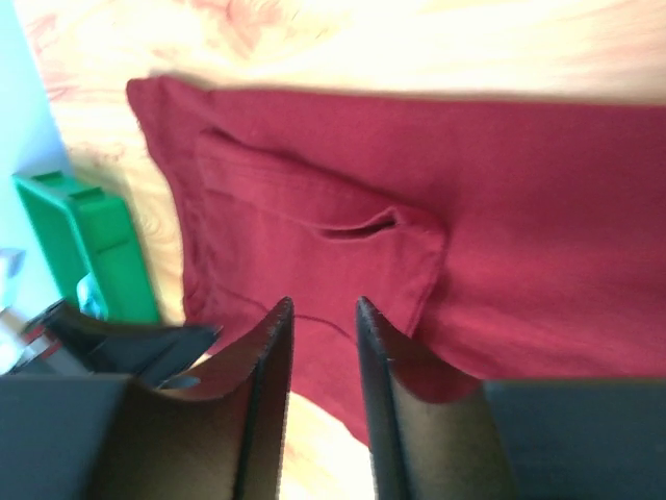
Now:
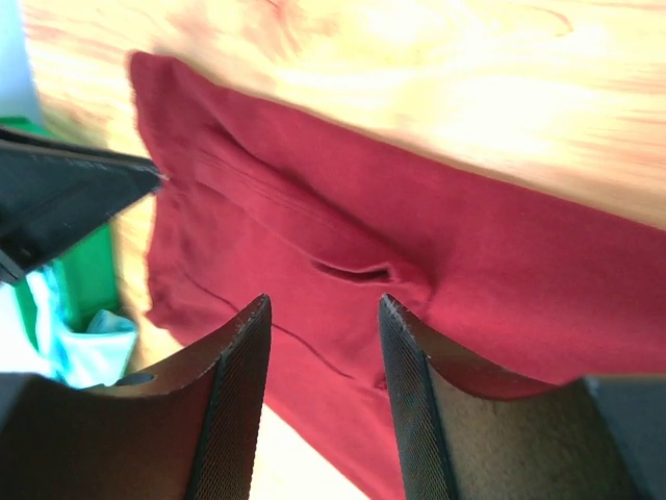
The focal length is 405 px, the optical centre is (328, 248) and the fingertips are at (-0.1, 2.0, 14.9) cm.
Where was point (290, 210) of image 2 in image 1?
[292, 188]
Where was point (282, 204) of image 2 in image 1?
[283, 184]
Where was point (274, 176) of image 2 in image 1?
[270, 159]
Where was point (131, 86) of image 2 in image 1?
[134, 115]
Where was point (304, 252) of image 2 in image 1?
[310, 224]
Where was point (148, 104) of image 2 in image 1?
[151, 125]
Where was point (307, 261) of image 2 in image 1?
[316, 233]
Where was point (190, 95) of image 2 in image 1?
[184, 106]
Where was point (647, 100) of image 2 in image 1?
out of view
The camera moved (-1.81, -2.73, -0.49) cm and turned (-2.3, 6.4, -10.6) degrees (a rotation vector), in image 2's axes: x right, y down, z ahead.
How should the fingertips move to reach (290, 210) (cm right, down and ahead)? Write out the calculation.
Same point in image 1: (292, 188)
Lens distortion: small
Without the rotation = (292, 188) rotated by (2.3, -6.4, 10.6) degrees = (259, 160)
Disparity in y = 160 − 210 = -50 px
Pixels from centre = 160 − 248 = -88 px
Depth = (focal length × move down − pixels from centre × move ahead) ÷ disparity = (405 × (-2.73) − (-88) × (-0.49)) ÷ (-50) = (-1105.65 − 43.12) ÷ (-50) = -1148.77 ÷ (-50) = 23.0 cm
Right of the camera = (x − centre x) × depth ÷ focal length = (290 − 328) × 23.0 ÷ 405 = -2.2 cm
Down from the camera = (y − centre y) × depth ÷ focal length = (210 − 248) × 23.0 ÷ 405 = -2.2 cm
From the fingertips = (right, down, depth) − fingertips = (-2.2, -2.2, 23.0) − (-0.1, 2.0, 14.9) = (-2.1, -4.2, 8.1) cm
Would the fingertips close on that exact spot? no
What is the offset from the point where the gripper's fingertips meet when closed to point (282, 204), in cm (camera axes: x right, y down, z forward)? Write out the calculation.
Same point in image 1: (283, 184)
Lens distortion: small
Without the rotation = (283, 184) rotated by (2.3, -6.4, 10.6) degrees = (251, 154)
Disparity in y = 154 − 204 = -50 px
Pixels from centre = 154 − 248 = -94 px
Depth = (focal length × move down − pixels from centre × move ahead) ÷ disparity = (405 × (-2.73) − (-94) × (-0.49)) ÷ (-50) = (-1105.65 − 46.06) ÷ (-50) = -1151.71 ÷ (-50) = 23.0 cm
Right of the camera = (x − centre x) × depth ÷ focal length = (282 − 328) × 23.0 ÷ 405 = -2.6 cm
Down from the camera = (y − centre y) × depth ÷ focal length = (204 − 248) × 23.0 ÷ 405 = -2.5 cm
From the fingertips = (right, down, depth) − fingertips = (-2.6, -2.5, 23.0) − (-0.1, 2.0, 14.9) = (-2.5, -4.5, 8.1) cm
Would the fingertips close on that exact spot? no
